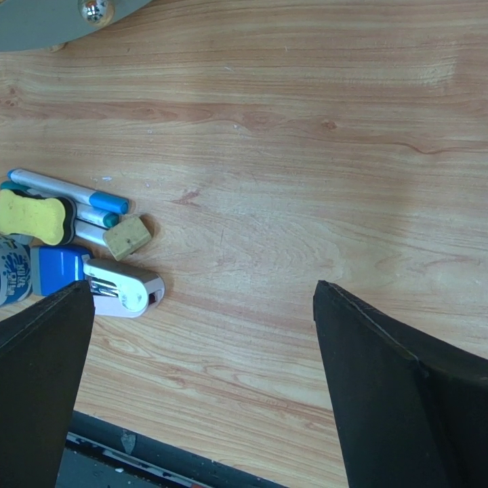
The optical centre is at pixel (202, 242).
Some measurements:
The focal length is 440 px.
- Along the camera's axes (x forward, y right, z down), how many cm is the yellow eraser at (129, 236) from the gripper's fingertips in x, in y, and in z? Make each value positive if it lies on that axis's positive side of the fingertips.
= (18.1, -5.5, -2.2)
